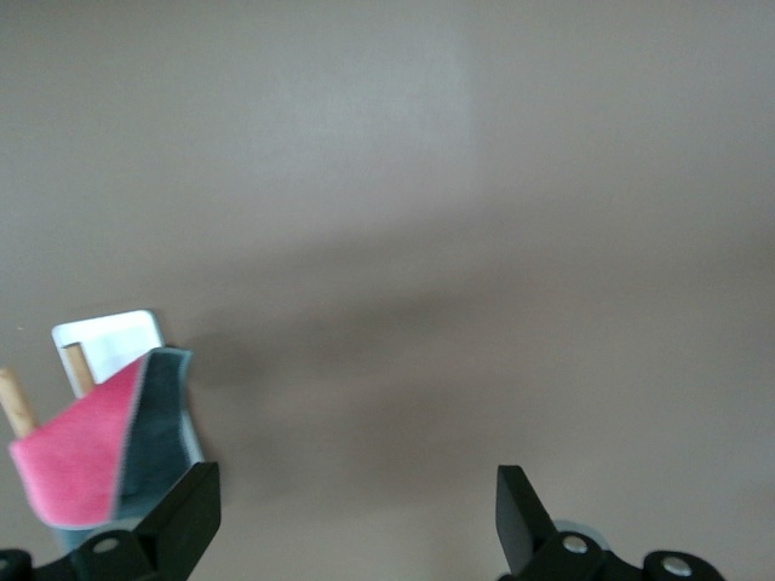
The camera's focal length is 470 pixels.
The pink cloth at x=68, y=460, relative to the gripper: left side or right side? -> left
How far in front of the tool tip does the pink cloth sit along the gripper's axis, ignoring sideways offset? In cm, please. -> about 24.6 cm
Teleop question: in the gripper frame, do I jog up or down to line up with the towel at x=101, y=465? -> down
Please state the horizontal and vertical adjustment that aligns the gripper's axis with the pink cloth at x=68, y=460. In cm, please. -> left by 28.1 cm, down by 10.8 cm
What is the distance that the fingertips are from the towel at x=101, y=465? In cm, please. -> about 38.3 cm
